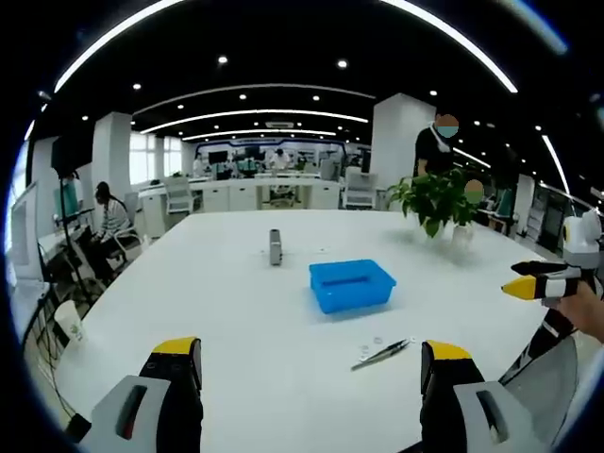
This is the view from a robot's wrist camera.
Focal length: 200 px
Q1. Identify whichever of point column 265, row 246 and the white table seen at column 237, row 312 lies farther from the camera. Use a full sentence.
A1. From the camera's viewpoint, the farther of point column 265, row 246 and the white table seen at column 237, row 312 is point column 265, row 246.

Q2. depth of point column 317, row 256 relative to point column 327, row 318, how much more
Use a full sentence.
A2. Seen from the camera, point column 317, row 256 lies further off than point column 327, row 318 by about 0.247 meters.

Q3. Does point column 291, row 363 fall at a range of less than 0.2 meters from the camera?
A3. nope

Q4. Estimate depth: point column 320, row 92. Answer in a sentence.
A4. The camera's distance to point column 320, row 92 comes out to 3.268 meters.

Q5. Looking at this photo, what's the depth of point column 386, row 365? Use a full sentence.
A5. The picture puts point column 386, row 365 at a depth of 0.264 meters.

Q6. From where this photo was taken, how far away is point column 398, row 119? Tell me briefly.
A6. Point column 398, row 119 sits 2.607 meters from the camera.

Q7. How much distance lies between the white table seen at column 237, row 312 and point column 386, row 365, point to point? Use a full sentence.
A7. The real-world distance between the white table seen at column 237, row 312 and point column 386, row 365 is approximately 0.294 meters.

